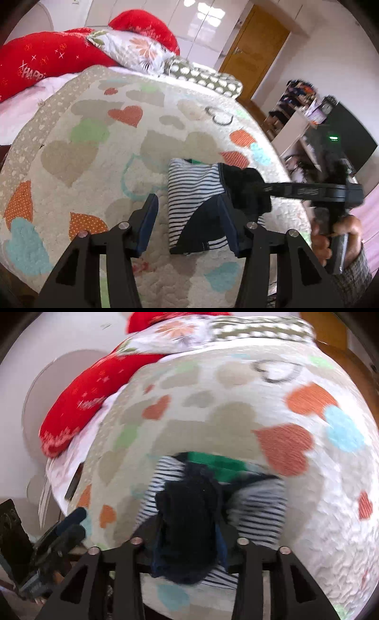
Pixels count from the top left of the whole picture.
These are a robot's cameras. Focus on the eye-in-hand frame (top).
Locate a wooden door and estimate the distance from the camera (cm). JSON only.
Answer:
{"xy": [255, 47], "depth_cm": 204.3}

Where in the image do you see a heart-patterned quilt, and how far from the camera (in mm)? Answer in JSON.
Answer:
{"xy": [90, 151], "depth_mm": 231}

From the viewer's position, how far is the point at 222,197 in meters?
0.109

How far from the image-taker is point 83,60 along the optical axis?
1.283ft

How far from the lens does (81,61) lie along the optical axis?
385 mm

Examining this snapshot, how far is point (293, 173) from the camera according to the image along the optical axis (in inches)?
51.23

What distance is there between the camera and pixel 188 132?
14.67 inches

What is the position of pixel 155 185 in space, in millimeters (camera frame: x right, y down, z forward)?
(-56, 44, 240)

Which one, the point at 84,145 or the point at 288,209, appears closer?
the point at 84,145

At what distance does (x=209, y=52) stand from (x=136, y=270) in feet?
7.694

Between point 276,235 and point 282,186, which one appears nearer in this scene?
point 276,235

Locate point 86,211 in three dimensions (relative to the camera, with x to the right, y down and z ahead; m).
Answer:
(-0.147, 0.075, 0.163)

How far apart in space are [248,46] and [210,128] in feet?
9.496

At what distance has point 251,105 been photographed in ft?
9.362

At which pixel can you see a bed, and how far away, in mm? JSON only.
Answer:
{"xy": [166, 123], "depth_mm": 367}

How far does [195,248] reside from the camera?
6.63 inches

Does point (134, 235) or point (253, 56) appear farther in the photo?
point (253, 56)

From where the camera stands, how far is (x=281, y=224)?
0.273 metres

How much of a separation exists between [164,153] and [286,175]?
0.434 metres

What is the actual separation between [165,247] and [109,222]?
0.282 feet
